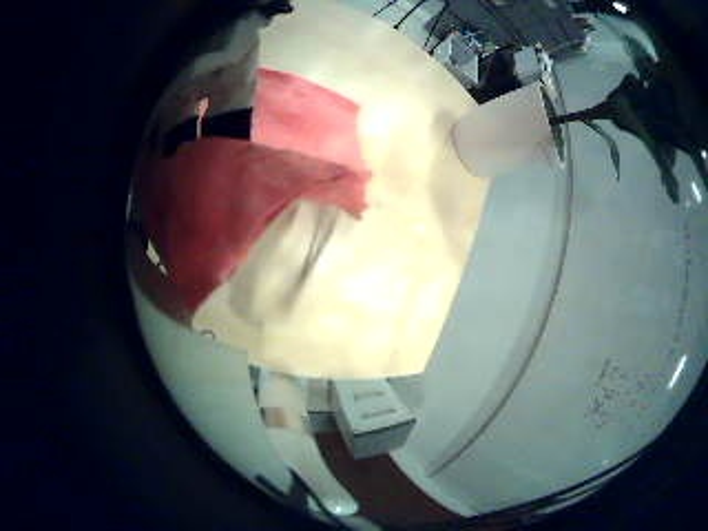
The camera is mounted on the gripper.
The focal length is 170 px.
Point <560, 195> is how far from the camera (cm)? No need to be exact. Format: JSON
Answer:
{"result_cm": 66}
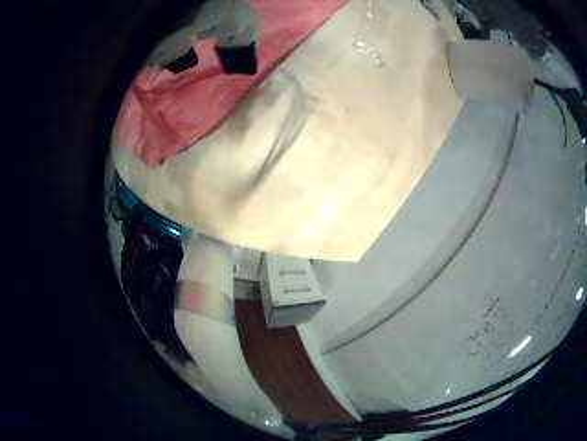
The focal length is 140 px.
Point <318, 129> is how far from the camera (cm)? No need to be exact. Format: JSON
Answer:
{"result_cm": 16}
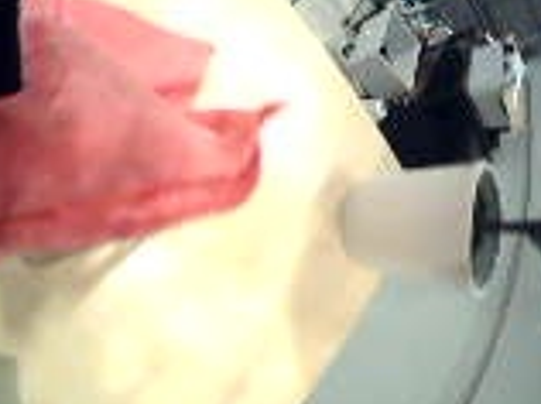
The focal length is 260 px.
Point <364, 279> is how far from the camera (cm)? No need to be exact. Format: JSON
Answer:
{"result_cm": 45}
